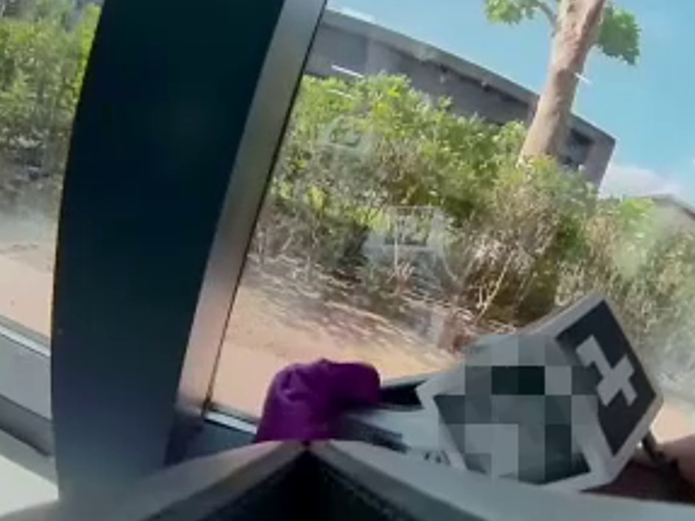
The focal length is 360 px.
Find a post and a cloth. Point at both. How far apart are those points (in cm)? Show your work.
Post: pixel (221, 49), depth ≈ 12.1 cm
Cloth: pixel (316, 396), depth ≈ 24.2 cm
Difference across the image ≈ 17.4 cm
Depth difference = 24.2 - 12.1 = 12.1 cm
Total distance = √(difference across the image² + depth difference²) = √(17.4² + 12.1²) = 21.2 cm
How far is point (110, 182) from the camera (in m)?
0.137
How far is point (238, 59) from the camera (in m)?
0.122
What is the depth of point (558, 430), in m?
0.121
